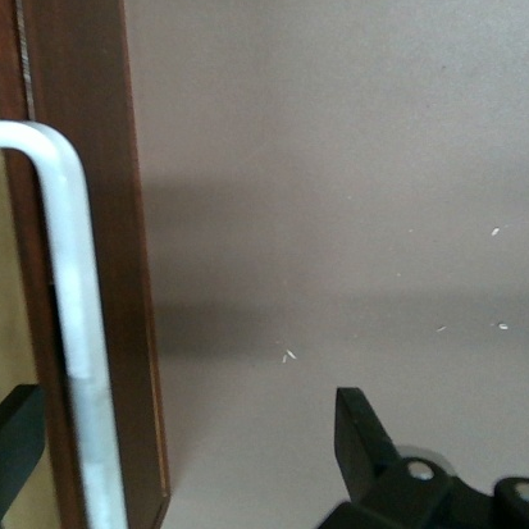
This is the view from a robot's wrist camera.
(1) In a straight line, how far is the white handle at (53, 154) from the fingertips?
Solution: 9.4 cm
